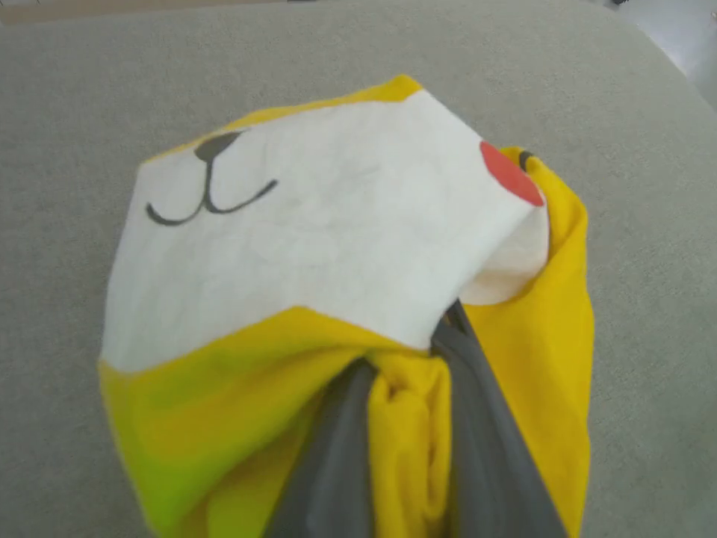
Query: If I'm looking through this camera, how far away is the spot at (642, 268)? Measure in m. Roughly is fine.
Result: 0.25 metres from the camera.
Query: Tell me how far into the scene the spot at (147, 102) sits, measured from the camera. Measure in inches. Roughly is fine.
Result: Maybe 8 inches.
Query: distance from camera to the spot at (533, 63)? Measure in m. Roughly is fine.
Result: Roughly 0.32 metres from the viewpoint.
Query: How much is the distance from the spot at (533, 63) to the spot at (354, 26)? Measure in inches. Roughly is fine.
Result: Around 7 inches, point to point.
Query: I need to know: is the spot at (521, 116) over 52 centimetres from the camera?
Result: no
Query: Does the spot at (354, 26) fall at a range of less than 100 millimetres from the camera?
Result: no
